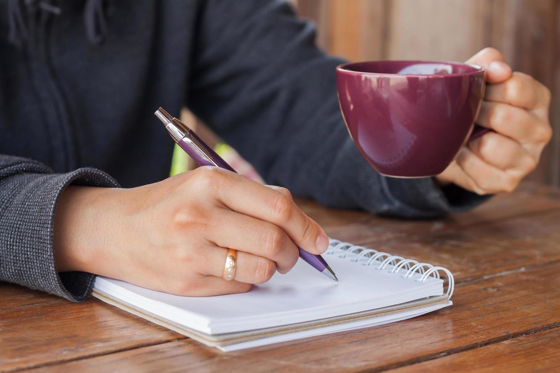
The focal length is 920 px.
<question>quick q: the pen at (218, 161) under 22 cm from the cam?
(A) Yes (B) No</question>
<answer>(B)</answer>
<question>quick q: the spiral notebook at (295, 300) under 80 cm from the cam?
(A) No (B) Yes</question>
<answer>(B)</answer>
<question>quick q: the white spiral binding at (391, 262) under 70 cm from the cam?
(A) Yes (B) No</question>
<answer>(A)</answer>
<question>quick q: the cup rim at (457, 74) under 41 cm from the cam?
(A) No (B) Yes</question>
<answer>(A)</answer>
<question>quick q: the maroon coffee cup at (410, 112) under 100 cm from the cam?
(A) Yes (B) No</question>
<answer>(A)</answer>
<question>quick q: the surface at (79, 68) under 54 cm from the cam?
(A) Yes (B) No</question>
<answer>(B)</answer>
